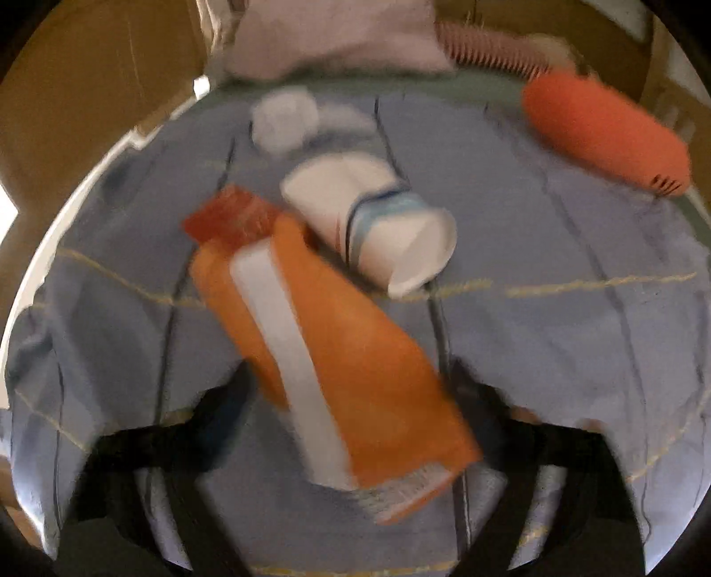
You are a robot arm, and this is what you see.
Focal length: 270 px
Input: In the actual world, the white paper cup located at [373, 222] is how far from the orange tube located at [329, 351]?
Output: 6.3 cm.
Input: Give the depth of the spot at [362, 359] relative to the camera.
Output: 10.3 cm.
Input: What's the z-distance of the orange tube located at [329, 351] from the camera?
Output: 10.3 cm.
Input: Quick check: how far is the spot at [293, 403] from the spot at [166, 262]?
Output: 15.7 cm.
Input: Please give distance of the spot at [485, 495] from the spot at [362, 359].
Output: 9.8 cm.
